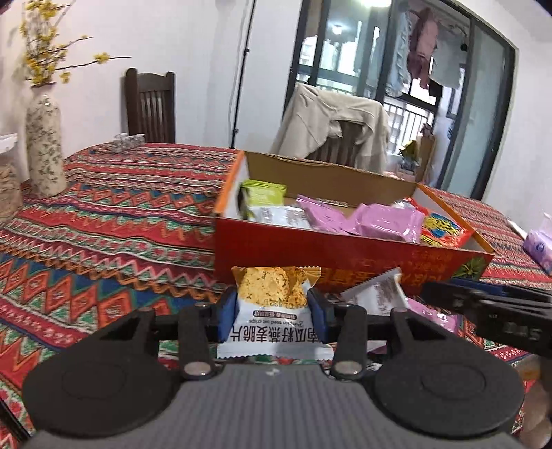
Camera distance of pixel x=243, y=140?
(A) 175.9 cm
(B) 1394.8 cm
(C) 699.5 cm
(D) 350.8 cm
A
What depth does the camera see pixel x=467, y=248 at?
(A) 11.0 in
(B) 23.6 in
A
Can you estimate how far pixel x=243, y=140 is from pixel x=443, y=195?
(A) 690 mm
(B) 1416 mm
B
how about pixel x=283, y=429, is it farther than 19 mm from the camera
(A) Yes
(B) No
A
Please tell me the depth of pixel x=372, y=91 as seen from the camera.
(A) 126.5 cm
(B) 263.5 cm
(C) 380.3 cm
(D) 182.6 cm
D
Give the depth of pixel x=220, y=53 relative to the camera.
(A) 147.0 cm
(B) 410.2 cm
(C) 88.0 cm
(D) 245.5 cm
A
